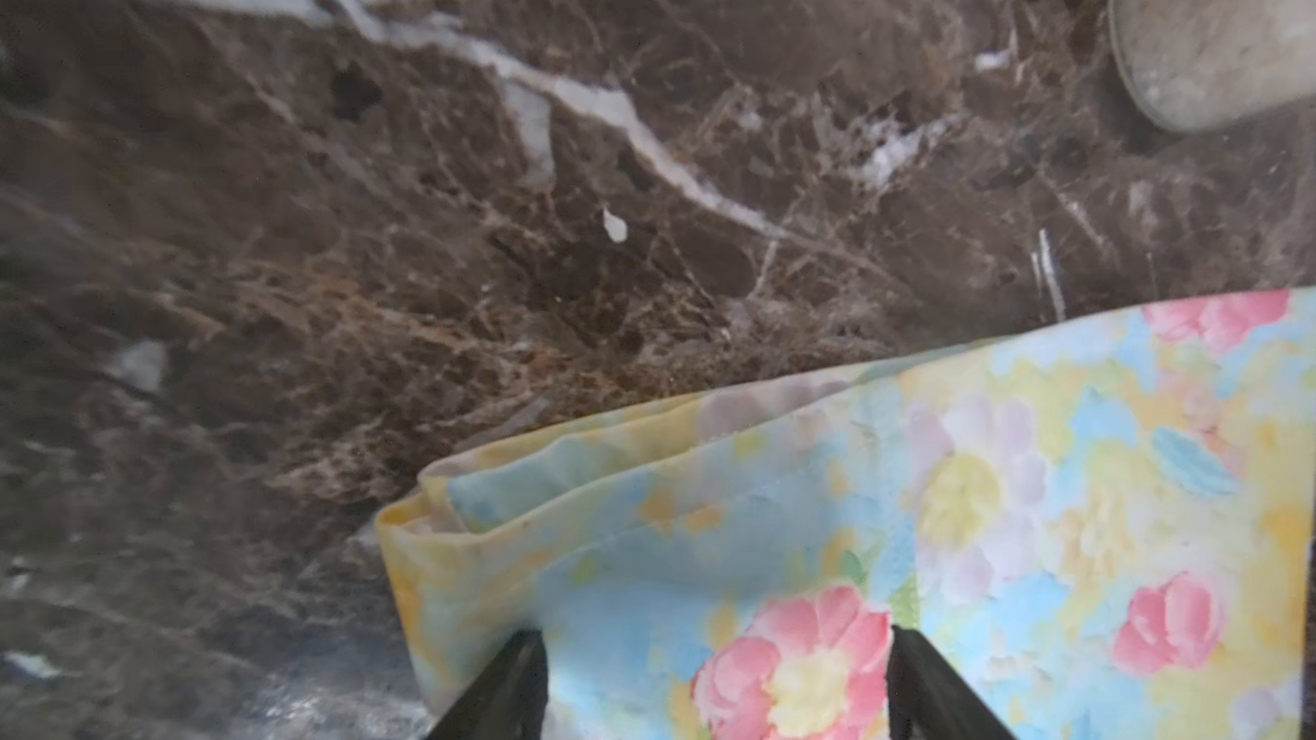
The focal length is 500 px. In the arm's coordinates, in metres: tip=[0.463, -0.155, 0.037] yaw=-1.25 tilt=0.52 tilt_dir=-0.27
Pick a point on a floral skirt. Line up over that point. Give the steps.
Floral skirt: at (1043, 497)
Going straight down, the gripper lands at: (700, 631)
Gap right in the image ≈ 0.093 m
Gap up in the image ≈ 0.019 m
Image right, in the arm's axes = (cos(yaw), sin(yaw)) = (cos(-1.25), sin(-1.25)) = (0.315, -0.949)
Image up, in the arm's axes = (-sin(yaw), cos(yaw)) = (0.949, 0.315)
Move = gap right × image right + gap up × image up = 0.093 × (0.315, -0.949) + 0.019 × (0.949, 0.315) = (0.047, -0.082) m
Target = tip + move = (0.463, -0.155) + (0.047, -0.082) = (0.510, -0.237) m
Length of the move = √(0.047² + (-0.082)²) = 0.095 m
Lined up before moving (within 0.02 m)? 0.095 ≥ 0.02, so no
